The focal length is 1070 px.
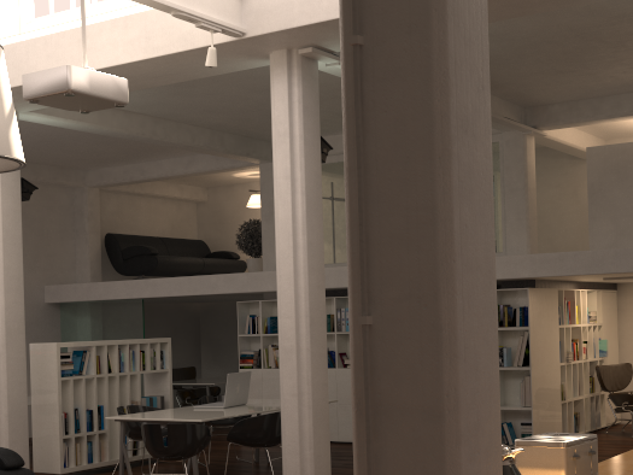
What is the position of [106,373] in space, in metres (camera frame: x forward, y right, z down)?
(15.33, -3.02, 1.96)

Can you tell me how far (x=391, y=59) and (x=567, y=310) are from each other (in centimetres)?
1464

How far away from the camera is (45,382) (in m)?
14.6

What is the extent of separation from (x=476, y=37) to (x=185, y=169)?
56.4 ft

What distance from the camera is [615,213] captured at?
16.6m

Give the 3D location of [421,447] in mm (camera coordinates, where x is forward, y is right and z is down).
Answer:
(3487, 347, 694)

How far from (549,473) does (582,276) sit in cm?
1135

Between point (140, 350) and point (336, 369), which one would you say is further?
point (336, 369)

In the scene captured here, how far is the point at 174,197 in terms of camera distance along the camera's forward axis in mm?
24397

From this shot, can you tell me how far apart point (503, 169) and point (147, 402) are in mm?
6654

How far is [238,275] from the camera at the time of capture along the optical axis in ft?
61.4

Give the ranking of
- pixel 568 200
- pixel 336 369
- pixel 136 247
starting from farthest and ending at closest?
1. pixel 136 247
2. pixel 568 200
3. pixel 336 369

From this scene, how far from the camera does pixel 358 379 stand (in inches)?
143

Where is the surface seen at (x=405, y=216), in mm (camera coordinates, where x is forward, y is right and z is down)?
(3565, 297, -69)

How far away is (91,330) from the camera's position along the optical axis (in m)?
21.2

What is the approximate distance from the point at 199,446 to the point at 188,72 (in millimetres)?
4304

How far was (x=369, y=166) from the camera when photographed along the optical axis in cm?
365

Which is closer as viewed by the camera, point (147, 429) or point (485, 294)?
point (485, 294)

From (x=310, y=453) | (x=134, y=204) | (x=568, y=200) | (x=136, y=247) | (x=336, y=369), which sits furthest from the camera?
(x=134, y=204)

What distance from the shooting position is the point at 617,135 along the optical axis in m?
19.8

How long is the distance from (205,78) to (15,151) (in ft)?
15.6

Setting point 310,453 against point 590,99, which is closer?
point 310,453

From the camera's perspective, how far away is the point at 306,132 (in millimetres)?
11609
